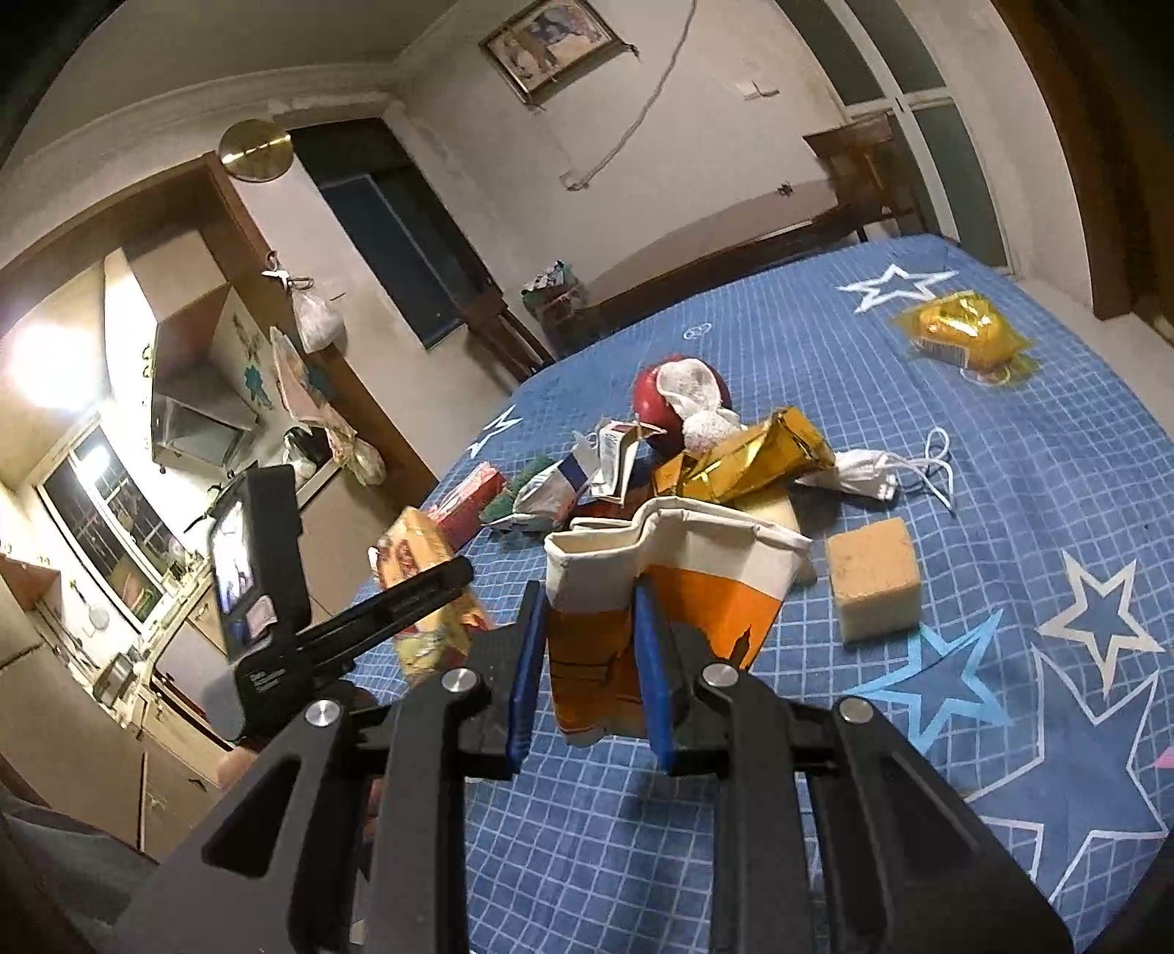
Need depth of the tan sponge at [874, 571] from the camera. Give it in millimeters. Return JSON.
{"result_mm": 161}
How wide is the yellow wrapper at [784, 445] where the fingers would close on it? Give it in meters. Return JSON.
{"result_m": 0.032}
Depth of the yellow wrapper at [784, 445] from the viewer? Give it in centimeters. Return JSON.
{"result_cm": 22.2}
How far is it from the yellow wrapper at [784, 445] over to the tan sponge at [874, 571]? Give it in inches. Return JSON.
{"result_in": 3.4}
